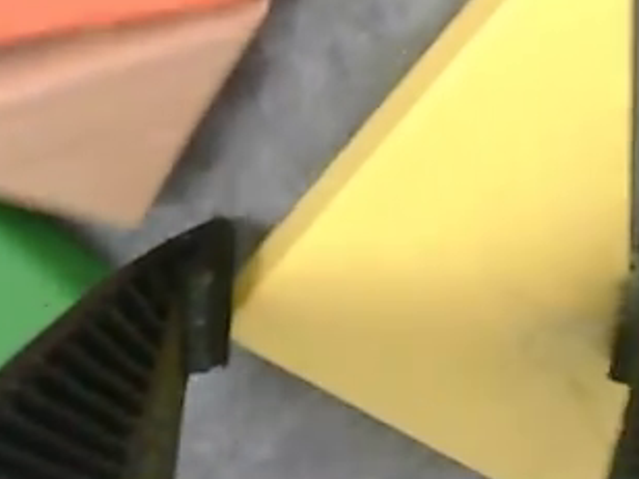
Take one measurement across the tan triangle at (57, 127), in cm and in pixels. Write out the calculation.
Real size ≈ 2.1 cm
Endpoints: (38, 40), (78, 218)
Size in pixels = √((78 - 38)² + (218 - 40)²) = 182 px
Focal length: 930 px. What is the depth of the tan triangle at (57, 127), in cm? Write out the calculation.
Distance from the camera = focal length × real size / size in pixels = 930 × 2.1 / 182 = 10.7 cm
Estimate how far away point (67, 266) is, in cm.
11.7
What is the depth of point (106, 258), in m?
0.12
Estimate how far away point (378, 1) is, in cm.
10.5
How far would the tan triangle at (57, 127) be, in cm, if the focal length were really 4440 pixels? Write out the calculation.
Distance from the camera = focal length × real size / size in pixels = 4440 × 2.1 / 182 = 51.2 cm
